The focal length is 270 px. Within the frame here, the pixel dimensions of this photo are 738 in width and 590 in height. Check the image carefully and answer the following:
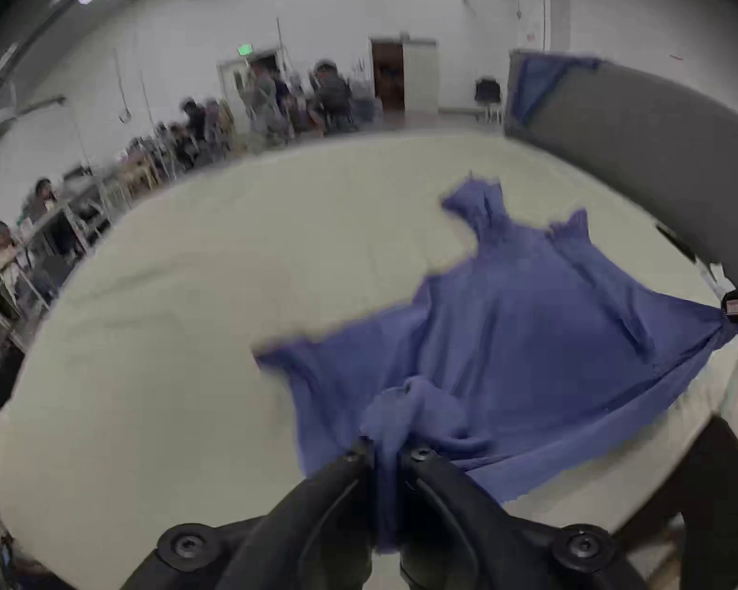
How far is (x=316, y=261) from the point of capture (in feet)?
1.318

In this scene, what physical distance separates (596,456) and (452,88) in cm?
803.6

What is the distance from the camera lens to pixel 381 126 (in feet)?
14.143

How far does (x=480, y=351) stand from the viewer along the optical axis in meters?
0.251

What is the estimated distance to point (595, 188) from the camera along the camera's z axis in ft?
2.121

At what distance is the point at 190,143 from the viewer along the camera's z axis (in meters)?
3.329

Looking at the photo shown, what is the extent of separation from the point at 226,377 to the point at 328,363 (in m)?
0.119

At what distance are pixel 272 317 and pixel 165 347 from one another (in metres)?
0.167

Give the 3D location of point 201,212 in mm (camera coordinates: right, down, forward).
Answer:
(-463, -238, 639)

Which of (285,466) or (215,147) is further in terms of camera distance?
(215,147)

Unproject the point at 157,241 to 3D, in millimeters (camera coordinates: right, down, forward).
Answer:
(-551, -152, 555)

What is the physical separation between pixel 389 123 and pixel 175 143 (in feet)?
12.773

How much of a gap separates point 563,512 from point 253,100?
13.454 ft

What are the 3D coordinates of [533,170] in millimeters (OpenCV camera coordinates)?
(533, -424, 721)

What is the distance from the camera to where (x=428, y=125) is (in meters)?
4.396

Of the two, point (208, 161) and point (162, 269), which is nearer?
point (162, 269)

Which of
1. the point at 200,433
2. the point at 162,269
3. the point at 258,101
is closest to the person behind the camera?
the point at 200,433

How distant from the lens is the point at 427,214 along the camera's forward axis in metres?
0.494

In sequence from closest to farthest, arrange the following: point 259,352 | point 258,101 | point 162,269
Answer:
point 259,352, point 162,269, point 258,101

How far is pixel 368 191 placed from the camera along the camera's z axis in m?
0.595

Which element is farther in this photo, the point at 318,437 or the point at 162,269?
the point at 162,269

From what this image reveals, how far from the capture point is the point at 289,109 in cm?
315.0

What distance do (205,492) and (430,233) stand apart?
0.467 metres
